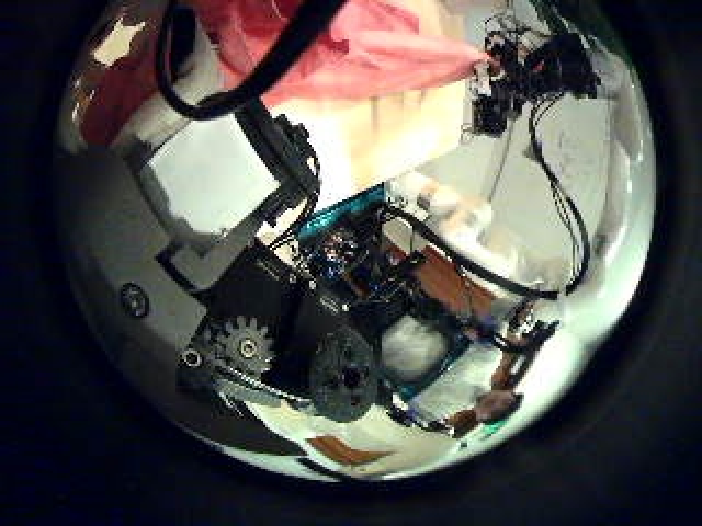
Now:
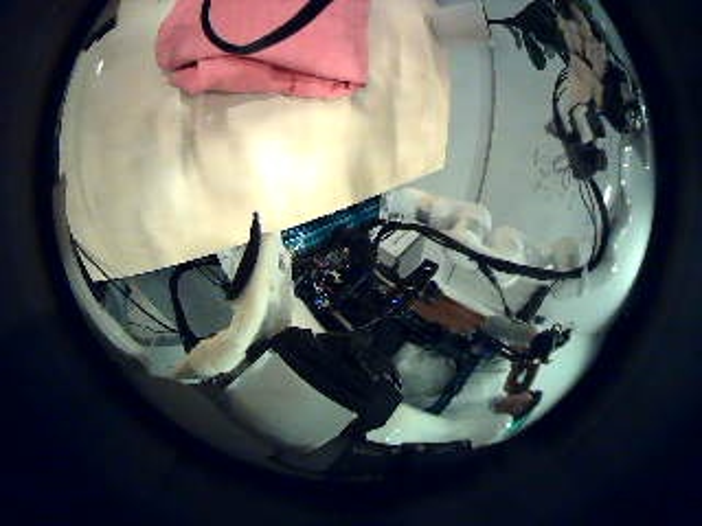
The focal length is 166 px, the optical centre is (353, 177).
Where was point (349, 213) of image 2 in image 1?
[355, 199]
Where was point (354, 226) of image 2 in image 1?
[358, 210]
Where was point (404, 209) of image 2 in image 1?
[408, 194]
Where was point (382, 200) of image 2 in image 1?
[387, 185]
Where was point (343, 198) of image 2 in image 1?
[342, 190]
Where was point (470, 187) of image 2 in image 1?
[490, 163]
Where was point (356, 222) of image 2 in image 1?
[361, 205]
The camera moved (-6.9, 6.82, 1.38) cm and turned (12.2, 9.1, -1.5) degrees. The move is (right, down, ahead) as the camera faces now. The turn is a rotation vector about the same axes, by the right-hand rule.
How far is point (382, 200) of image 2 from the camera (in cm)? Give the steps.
Match in image 1: (387, 185)
Lens distortion: small
With the camera's turn undone = (387, 185) rotated by (-12.2, -9.1, 1.5) degrees = (360, 221)
Disparity in x = 360 − 382 = -22 px
Pixels from centre = 360 − 353 = 7 px
Depth = (focal length × move right − pixels from centre × move ahead) ÷ disparity = (166 × (-6.9) − 7 × 1.38) ÷ (-22) = (-1145.4 − 9.66) ÷ (-22) = -1155.06 ÷ (-22) = 52.5 cm
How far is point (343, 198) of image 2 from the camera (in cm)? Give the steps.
Match in image 1: (342, 190)
Lens distortion: small
With the camera's turn undone = (342, 190) rotated by (-12.2, -9.1, 1.5) degrees = (313, 227)
Disparity in x = 313 − 343 = -30 px
Pixels from centre = 313 − 353 = -40 px
Depth = (focal length × move right − pixels from centre × move ahead) ÷ disparity = (166 × (-6.9) − (-40) × 1.38) ÷ (-30) = (-1145.4 − (-55.2)) ÷ (-30) = -1090.2 ÷ (-30) = 36.3 cm
